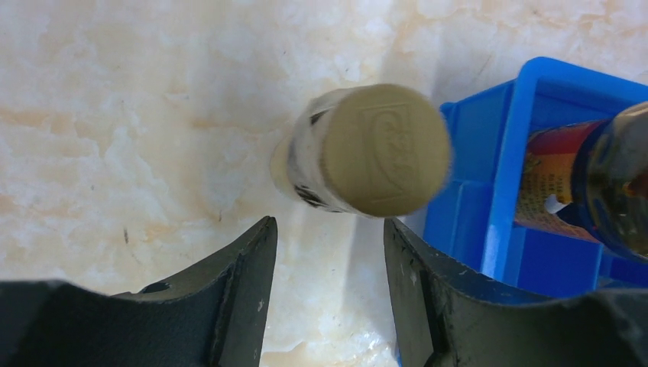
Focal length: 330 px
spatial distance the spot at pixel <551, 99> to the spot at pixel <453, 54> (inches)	3
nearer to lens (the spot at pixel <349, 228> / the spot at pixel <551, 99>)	spot at pixel <551, 99>
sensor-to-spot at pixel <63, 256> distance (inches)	8
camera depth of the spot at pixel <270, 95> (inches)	8
